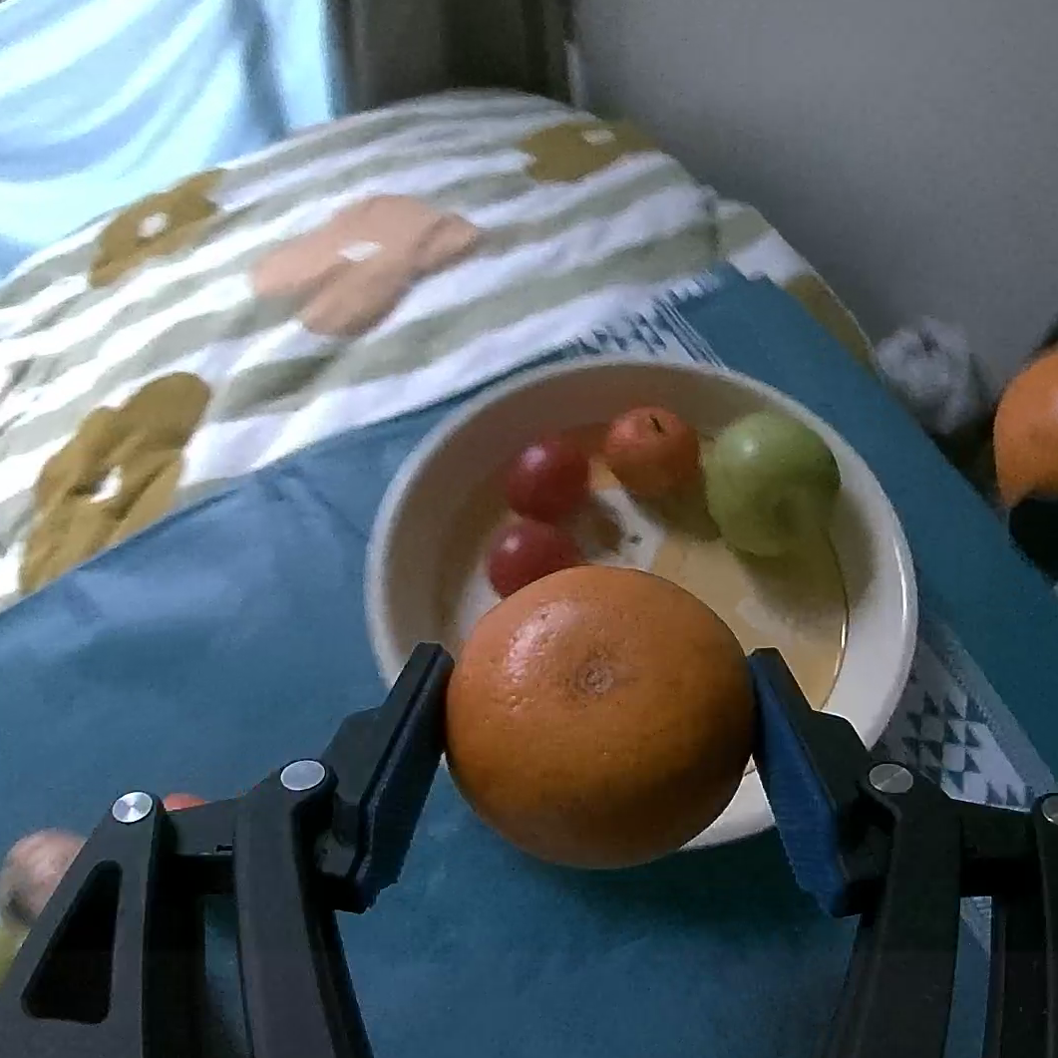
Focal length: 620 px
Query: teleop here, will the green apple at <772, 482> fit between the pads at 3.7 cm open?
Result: no
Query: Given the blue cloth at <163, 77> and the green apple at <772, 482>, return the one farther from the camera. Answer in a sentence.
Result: I think the blue cloth.
